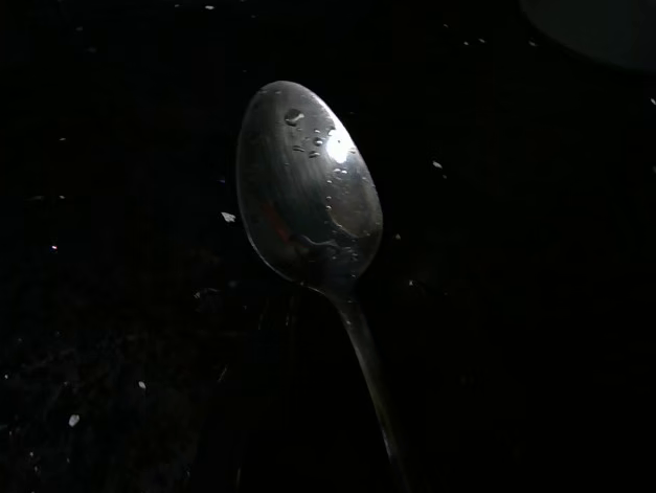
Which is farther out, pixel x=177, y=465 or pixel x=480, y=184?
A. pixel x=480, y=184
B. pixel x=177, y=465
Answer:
A.
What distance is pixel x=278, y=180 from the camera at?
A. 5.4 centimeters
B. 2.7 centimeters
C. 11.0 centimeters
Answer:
C.
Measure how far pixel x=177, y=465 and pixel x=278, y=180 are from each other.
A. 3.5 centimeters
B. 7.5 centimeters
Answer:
B.
